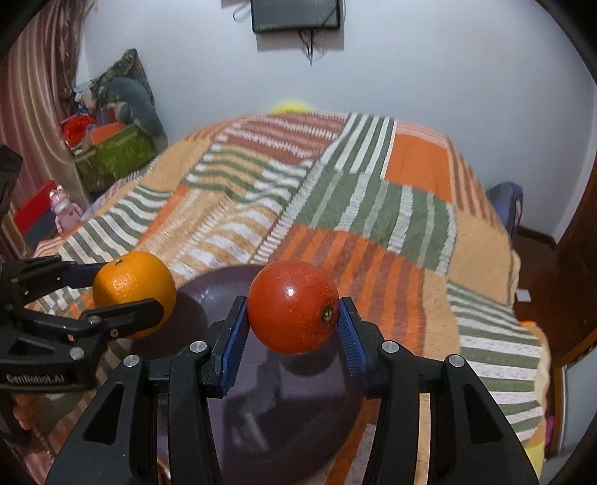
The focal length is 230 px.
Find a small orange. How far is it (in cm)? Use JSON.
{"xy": [137, 275], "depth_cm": 11.9}
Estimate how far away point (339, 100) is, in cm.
92.1
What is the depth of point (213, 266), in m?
0.228
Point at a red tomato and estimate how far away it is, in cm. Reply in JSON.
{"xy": [293, 299], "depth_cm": 9.5}
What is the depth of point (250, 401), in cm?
13.6
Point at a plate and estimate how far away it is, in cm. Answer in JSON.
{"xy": [289, 413], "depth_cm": 12.7}
